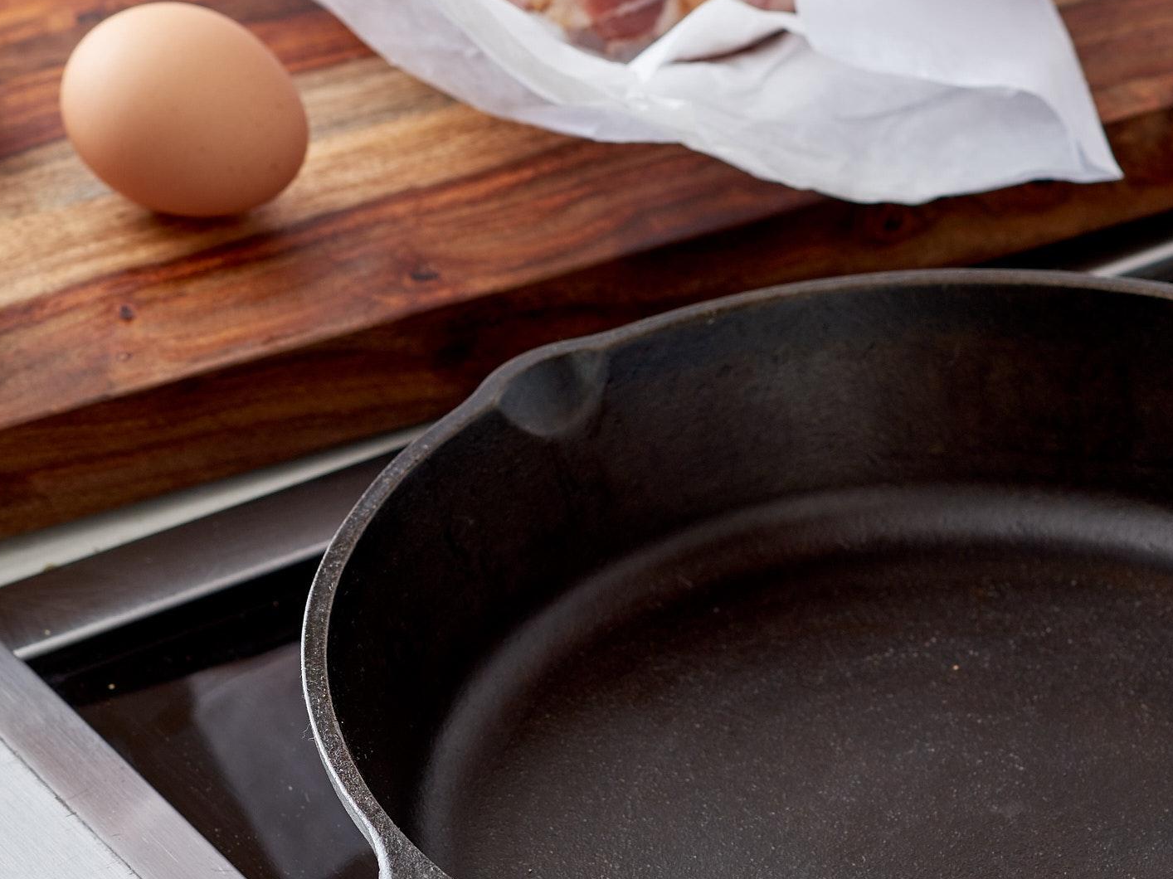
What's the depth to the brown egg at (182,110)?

92.6 centimetres

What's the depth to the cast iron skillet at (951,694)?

83.7 centimetres

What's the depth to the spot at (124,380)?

89.6 centimetres

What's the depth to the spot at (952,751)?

81.9 centimetres

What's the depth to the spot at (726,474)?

88.0 centimetres

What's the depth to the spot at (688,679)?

84.2 centimetres

